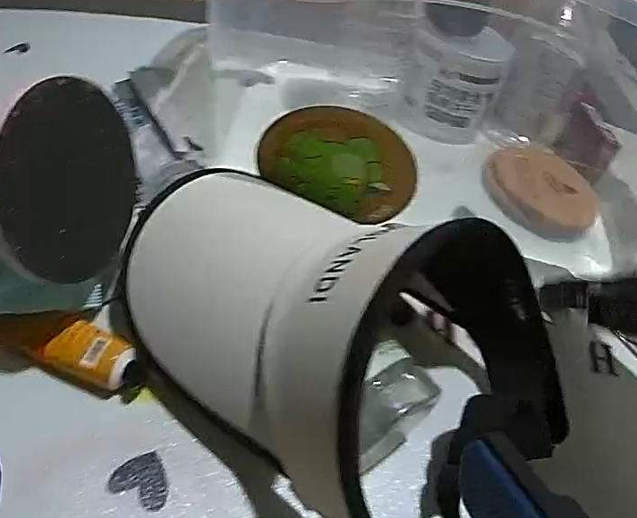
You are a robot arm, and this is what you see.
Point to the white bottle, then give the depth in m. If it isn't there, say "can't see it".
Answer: (462, 62), 0.272 meters
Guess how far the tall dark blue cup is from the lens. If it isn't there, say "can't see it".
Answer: can't see it
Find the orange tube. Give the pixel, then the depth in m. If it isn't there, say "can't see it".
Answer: (88, 352), 0.247 meters
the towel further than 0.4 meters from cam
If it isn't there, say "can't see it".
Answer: can't see it
